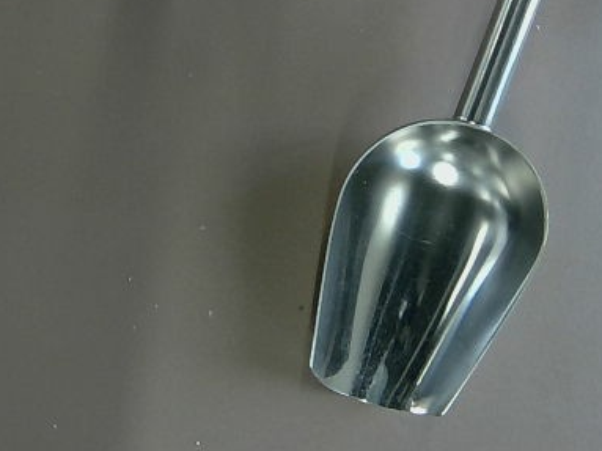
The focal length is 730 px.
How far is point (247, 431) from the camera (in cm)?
36.2
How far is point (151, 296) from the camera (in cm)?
36.3
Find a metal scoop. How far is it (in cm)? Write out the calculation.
Position in the image: (440, 217)
Endpoints: (390, 135), (545, 209)
Span in pixels = sqrt((545 - 390)^2 + (209 - 135)^2) = 172 px
Real span ≈ 7.9 cm
Depth = focal length * real span / span in pixels = 730 * 7.9 / 172 = 33.5 cm
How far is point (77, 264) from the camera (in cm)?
36.2
